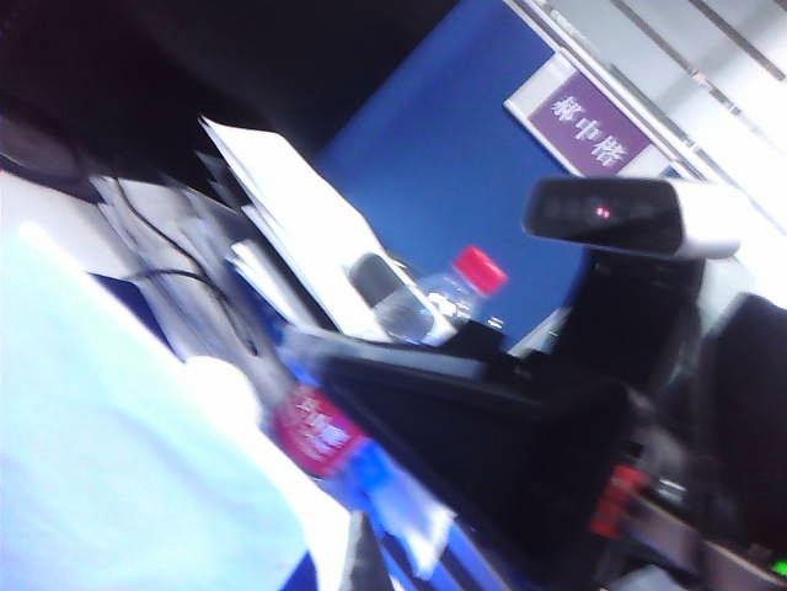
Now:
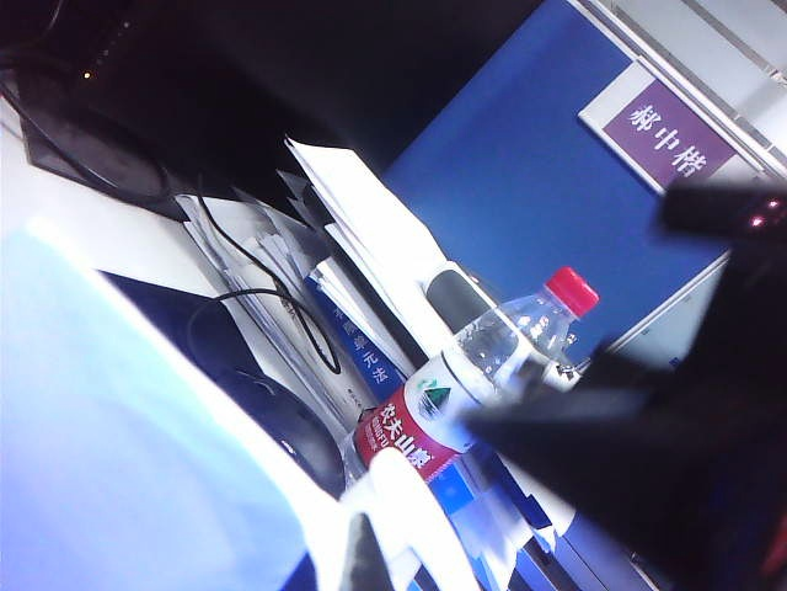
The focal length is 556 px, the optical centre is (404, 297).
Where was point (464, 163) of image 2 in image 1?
[395, 149]
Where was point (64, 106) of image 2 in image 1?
out of view
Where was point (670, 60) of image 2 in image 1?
[592, 53]
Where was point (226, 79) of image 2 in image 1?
[141, 56]
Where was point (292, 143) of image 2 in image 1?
[208, 123]
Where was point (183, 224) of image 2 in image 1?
[97, 206]
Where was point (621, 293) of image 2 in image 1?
[545, 278]
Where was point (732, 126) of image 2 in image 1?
[648, 117]
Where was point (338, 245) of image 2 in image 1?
[256, 227]
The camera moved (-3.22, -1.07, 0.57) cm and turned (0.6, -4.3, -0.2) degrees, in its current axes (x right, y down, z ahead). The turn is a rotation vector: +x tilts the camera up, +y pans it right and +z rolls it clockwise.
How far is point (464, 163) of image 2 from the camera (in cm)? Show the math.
Match in image 1: (395, 149)
Lens distortion: small
Corrected for the turn = (395, 149) rotated by (-0.6, 4.3, 0.2) degrees = (437, 155)
Disparity in x = 437 − 464 = -27 px
Pixels from centre = 437 − 404 = 33 px
Depth = (focal length × move right − pixels from centre × move ahead) ÷ disparity = (556 × (-3.22) − 33 × 0.57) ÷ (-27) = (-1790.32 − 18.81) ÷ (-27) = -1809.13 ÷ (-27) = 67.0 cm
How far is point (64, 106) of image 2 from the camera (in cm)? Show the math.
Match in image 1: out of view, so can't triangulate
Depth by eye ≈ 46.1 cm
